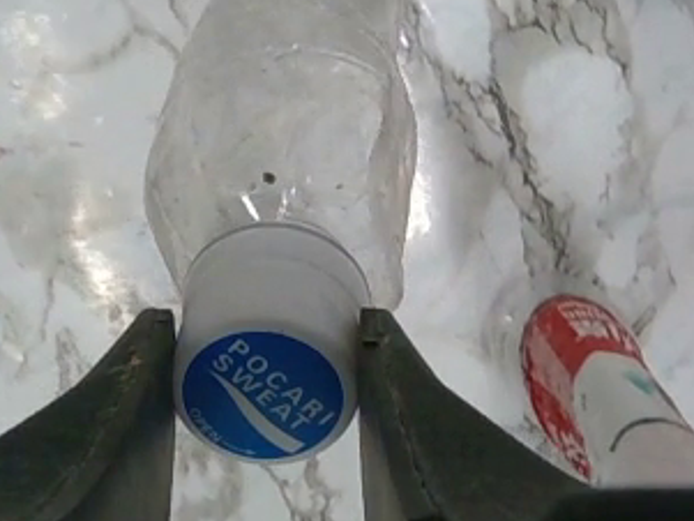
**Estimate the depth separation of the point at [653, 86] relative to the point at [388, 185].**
About 18.3 centimeters

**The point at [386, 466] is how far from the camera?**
About 8.5 centimeters

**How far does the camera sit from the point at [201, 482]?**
About 9.6 centimeters

